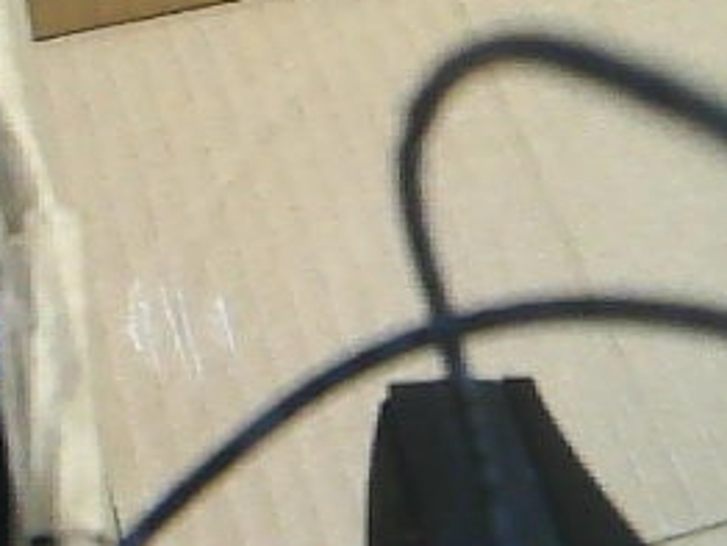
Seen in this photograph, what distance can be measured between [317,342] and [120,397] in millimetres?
44

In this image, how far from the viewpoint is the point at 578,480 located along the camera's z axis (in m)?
0.094

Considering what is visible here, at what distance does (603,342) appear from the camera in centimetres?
30.9

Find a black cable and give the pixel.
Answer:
[645, 95]

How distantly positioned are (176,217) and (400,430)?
8.79 inches

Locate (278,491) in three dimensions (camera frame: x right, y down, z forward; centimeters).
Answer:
(-1.8, 4.5, 29.3)

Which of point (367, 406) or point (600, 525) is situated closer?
point (600, 525)

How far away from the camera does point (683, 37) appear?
13.86 inches

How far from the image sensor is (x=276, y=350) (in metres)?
0.303

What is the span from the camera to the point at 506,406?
10.0 cm

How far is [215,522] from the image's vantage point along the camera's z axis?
288 millimetres

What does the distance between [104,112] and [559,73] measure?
0.113m

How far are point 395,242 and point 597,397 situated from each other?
0.177 feet

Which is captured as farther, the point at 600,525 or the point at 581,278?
the point at 581,278

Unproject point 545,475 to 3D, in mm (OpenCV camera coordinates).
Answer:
(11, 13, 94)

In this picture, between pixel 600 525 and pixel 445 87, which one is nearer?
pixel 600 525

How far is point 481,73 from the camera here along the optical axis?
0.342m

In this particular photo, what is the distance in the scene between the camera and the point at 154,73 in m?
0.333
